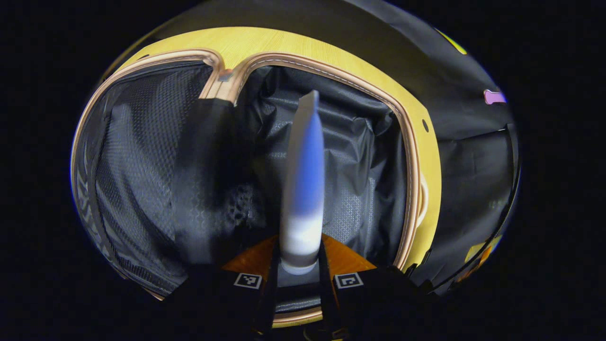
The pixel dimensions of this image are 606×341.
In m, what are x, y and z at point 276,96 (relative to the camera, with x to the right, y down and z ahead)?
(-0.030, -0.100, 0.153)

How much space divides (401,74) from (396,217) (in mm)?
463

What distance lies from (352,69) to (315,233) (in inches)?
14.20

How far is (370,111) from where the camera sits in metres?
0.179

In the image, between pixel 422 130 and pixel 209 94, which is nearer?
pixel 209 94

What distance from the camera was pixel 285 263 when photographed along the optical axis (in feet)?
0.335

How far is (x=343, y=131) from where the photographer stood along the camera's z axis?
192 mm

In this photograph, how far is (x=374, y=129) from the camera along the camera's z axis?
20.7 cm

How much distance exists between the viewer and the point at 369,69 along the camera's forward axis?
0.914ft

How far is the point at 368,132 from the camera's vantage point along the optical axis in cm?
20.7

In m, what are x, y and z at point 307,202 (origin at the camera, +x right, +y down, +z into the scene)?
(0.003, 0.021, 0.088)

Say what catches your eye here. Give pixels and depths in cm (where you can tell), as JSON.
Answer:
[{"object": "open suitcase", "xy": [331, 156], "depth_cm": 18.4}, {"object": "pale wooden table", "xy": [264, 42]}]

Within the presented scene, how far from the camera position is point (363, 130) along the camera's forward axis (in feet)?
0.667

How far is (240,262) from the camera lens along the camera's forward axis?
7.5 centimetres

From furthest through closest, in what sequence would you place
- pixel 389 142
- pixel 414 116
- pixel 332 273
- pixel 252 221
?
pixel 414 116
pixel 389 142
pixel 252 221
pixel 332 273

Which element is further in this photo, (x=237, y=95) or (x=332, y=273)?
(x=237, y=95)

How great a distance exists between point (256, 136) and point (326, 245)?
13.6 centimetres

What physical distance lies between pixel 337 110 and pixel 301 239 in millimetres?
179
